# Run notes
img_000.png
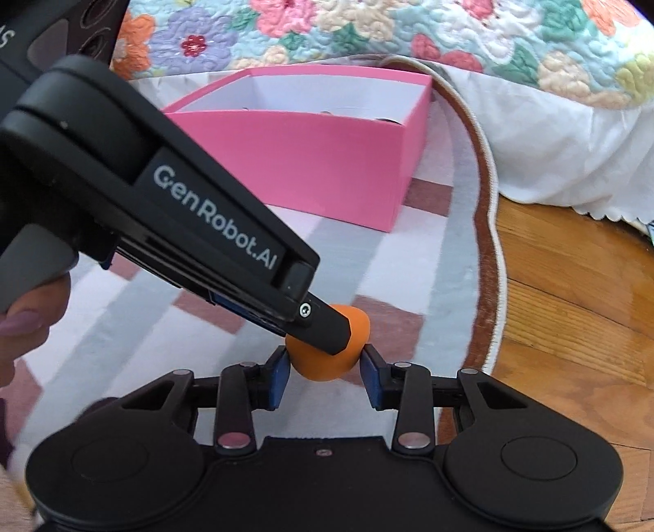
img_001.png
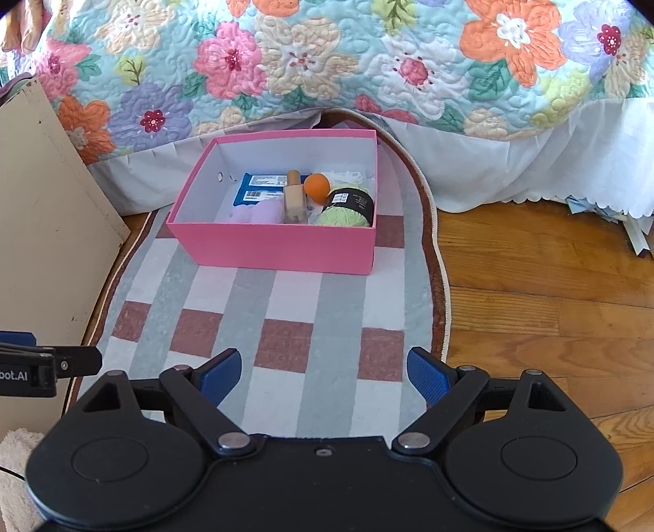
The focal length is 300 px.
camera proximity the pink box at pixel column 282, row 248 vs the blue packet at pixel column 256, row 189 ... The pink box
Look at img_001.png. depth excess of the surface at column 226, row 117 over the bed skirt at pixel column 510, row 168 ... 10.0 centimetres
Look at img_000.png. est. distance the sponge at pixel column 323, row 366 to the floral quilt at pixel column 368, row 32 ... 42.3 centimetres
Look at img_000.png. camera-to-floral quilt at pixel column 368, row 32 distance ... 30.9 centimetres
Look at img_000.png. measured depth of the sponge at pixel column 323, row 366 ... 12.8 centimetres
